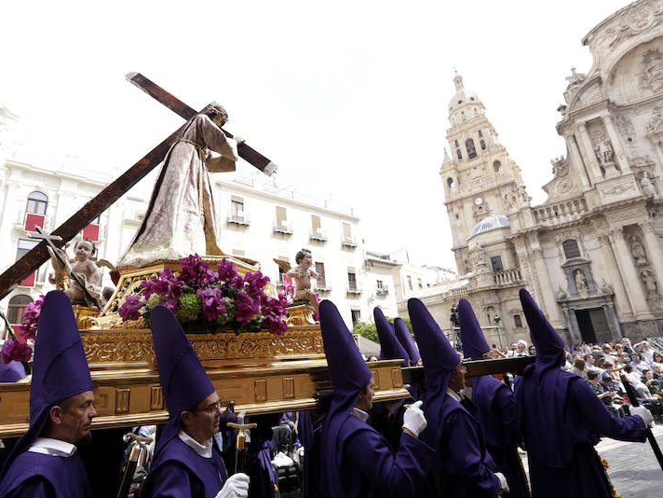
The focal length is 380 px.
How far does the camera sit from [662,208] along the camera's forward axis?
27.0m

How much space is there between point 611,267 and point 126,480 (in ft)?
106

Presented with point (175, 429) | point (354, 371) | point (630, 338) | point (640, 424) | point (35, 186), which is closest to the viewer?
point (175, 429)

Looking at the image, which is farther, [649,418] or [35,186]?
[35,186]

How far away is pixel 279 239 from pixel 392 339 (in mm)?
21536

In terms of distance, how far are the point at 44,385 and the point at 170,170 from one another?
2.91 meters

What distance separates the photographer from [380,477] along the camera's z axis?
2.35 meters

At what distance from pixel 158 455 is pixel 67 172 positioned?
23.2 meters

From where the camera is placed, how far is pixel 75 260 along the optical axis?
4.13m

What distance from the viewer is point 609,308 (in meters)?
26.4

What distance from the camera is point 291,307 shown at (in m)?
4.13

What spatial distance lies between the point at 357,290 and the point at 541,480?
77.9ft

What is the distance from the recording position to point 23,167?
19353mm

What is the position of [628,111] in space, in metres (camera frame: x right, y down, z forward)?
(22.39, -10.41, 29.44)

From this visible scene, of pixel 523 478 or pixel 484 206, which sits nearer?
pixel 523 478

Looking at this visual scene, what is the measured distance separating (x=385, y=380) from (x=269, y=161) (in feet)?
11.8

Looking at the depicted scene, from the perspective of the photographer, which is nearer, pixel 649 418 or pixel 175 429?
pixel 175 429

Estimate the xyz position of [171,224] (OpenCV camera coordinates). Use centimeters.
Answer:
(-166, -26, 387)

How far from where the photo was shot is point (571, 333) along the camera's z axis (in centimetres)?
2727

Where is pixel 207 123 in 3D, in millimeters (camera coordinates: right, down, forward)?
(-1566, -1570, 4680)

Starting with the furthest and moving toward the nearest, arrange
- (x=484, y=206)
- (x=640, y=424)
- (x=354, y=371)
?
(x=484, y=206), (x=640, y=424), (x=354, y=371)

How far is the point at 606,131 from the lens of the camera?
29.0 m

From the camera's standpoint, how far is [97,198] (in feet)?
14.1
